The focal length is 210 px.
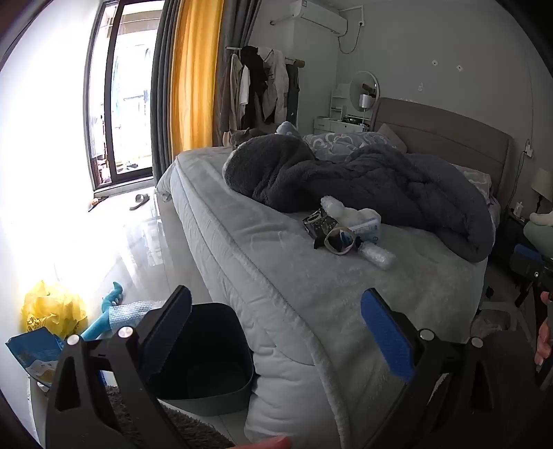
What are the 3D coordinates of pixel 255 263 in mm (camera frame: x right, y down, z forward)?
(-33, 57, 349)

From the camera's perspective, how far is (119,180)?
5.896 feet

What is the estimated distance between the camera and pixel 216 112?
1.721 meters

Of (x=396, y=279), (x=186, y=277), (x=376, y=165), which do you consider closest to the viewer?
(x=396, y=279)

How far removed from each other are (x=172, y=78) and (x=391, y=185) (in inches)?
74.11

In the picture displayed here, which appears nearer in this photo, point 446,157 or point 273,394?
point 273,394

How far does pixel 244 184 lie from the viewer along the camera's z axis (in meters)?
0.530

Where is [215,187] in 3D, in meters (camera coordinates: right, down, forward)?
(-0.185, -0.128, 0.632)

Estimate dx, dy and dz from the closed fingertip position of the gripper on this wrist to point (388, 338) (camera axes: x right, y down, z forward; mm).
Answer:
(51, 14, -55)

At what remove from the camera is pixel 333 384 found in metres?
0.178

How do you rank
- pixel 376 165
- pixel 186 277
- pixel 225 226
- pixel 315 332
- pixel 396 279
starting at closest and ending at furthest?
pixel 315 332 < pixel 396 279 < pixel 225 226 < pixel 376 165 < pixel 186 277

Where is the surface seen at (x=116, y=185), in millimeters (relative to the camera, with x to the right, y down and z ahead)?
(-1618, -444, 1708)

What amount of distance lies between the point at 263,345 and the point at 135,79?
244.3 centimetres

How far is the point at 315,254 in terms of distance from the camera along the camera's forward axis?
0.358 meters

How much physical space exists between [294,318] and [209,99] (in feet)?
6.680

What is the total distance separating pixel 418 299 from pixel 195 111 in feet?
6.802

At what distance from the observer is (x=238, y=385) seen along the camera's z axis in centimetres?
47.9

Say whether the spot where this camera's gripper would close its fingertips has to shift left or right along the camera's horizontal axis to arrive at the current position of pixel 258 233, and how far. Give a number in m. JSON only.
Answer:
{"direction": "left", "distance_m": 0.032}

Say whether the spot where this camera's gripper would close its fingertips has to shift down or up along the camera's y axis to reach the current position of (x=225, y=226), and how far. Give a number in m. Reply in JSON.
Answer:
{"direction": "up", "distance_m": 0.040}

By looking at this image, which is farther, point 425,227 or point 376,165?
point 376,165

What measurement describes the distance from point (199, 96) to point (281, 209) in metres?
1.754

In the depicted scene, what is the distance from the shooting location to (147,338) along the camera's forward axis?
0.209 ft

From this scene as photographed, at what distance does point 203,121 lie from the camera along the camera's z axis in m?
1.743

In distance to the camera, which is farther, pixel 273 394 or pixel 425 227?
pixel 425 227

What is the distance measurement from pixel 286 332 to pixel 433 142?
204.0 cm

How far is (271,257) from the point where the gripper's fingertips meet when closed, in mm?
225

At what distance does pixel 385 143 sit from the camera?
150.6 cm
